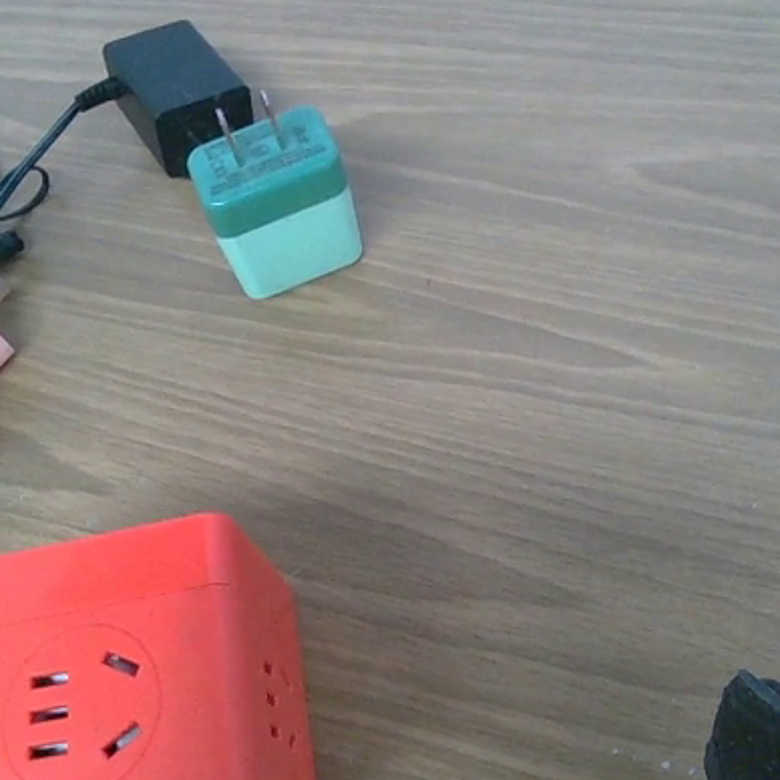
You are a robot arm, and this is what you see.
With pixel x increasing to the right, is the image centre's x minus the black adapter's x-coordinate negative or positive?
positive
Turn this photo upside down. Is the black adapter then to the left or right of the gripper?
right
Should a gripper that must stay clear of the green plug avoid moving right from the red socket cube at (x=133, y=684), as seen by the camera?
yes
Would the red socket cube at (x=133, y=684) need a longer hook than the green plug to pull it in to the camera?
no
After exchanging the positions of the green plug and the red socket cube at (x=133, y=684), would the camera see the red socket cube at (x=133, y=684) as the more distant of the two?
yes
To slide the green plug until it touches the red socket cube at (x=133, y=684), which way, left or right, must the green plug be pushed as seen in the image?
left
